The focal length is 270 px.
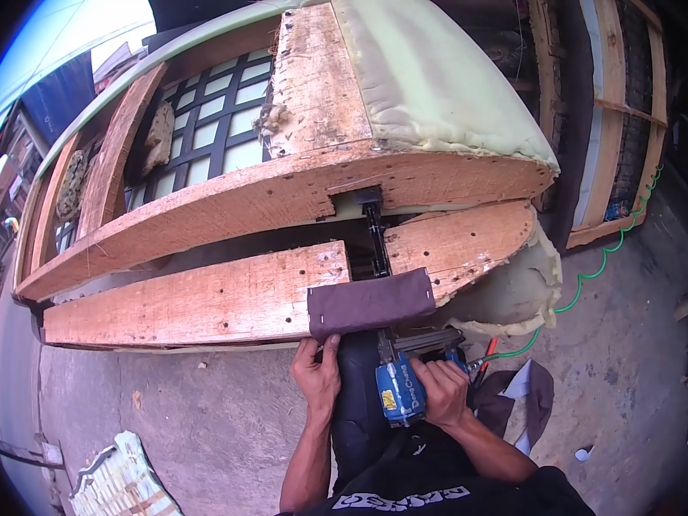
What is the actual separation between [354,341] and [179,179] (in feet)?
1.413

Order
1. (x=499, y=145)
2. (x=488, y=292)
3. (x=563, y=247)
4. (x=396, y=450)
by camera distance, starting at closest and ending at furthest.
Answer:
(x=499, y=145) → (x=396, y=450) → (x=488, y=292) → (x=563, y=247)

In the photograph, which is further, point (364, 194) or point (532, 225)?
point (532, 225)

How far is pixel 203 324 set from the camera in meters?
0.364

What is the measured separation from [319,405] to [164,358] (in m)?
0.939

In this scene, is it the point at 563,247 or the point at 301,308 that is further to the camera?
the point at 563,247

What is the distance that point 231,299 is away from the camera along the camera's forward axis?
37.2 centimetres

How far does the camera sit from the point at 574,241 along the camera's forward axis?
778 millimetres

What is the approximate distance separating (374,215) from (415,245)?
8.2 centimetres

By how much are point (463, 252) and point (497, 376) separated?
1.930 feet

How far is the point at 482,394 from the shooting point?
631 millimetres

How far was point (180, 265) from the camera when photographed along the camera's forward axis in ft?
3.768

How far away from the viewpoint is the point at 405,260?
35.6 centimetres

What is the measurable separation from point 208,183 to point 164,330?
0.290 metres

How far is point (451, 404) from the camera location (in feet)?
1.050

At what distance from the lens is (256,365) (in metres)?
0.855

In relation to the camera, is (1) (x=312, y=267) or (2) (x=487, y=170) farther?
(1) (x=312, y=267)

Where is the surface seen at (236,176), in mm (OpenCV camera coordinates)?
(-110, -83, 245)

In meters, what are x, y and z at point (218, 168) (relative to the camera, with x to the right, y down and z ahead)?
(-0.217, -0.154, 0.400)

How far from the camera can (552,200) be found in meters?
0.861

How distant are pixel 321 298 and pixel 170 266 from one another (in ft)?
3.896

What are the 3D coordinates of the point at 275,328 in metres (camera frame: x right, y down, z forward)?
(-0.096, 0.098, 0.351)

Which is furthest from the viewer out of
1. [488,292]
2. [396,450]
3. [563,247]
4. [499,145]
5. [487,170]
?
[563,247]
